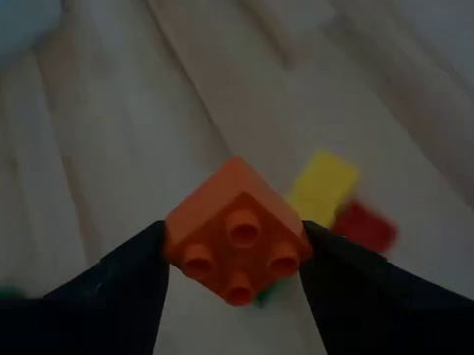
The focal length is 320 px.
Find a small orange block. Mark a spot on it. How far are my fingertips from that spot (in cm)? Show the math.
Where the fingertips would meet: at (236, 232), depth ≈ 10.9 cm
Small orange block: at (237, 247), depth ≈ 8.2 cm
Ahead = object depth - fingertip depth = 8.2 - 10.9 = -2.7 cm
Right of the fingertips ≈ -0.2 cm
Down from the fingertips ≈ -0.1 cm
Straight-line distance = √(ahead² + right² + down²) = √((-2.7)² + (-0.2)² + (-0.1)²) = 2.7 cm
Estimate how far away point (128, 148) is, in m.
0.279
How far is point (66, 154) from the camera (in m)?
0.296
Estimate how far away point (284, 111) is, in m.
0.250
